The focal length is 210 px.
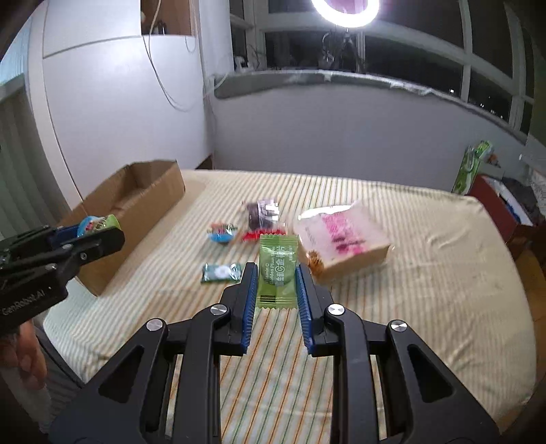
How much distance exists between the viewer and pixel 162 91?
1.584ft

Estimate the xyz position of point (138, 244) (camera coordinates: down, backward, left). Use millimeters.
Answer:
(42, -265, 200)

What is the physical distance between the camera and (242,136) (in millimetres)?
790

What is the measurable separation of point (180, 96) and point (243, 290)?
0.705m

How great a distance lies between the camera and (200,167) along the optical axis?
0.802 meters

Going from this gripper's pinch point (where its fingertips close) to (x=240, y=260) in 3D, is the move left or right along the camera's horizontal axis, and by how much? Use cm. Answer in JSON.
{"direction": "left", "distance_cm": 4.0}

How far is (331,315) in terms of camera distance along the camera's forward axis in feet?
0.237

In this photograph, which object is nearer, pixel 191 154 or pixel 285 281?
pixel 285 281

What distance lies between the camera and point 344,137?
70.3 cm

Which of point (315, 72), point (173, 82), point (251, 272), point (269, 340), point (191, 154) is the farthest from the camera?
point (191, 154)

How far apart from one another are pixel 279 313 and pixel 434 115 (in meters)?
0.825

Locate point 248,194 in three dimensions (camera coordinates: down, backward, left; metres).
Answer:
(-0.036, -0.344, 0.041)

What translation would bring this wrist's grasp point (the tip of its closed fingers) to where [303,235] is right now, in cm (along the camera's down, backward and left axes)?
(-1.6, -8.9, -3.0)

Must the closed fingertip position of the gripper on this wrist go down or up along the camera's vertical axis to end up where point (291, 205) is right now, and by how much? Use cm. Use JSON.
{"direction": "up", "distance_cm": 5.3}

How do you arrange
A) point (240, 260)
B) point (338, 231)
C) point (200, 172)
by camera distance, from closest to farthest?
point (338, 231) < point (240, 260) < point (200, 172)

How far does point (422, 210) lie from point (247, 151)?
2.287 ft

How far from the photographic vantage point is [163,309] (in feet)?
0.617

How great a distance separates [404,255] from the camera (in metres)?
0.225

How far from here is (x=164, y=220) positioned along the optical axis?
0.306 m

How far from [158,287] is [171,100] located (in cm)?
58.1

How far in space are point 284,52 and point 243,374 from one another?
157.4 cm

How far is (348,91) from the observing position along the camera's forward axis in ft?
1.935

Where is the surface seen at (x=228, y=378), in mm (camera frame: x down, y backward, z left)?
(137, -136, 38)

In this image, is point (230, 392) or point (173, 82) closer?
point (230, 392)

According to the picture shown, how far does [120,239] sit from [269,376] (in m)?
0.158

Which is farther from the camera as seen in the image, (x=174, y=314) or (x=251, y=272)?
(x=174, y=314)

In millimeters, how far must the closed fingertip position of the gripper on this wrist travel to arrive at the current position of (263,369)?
94
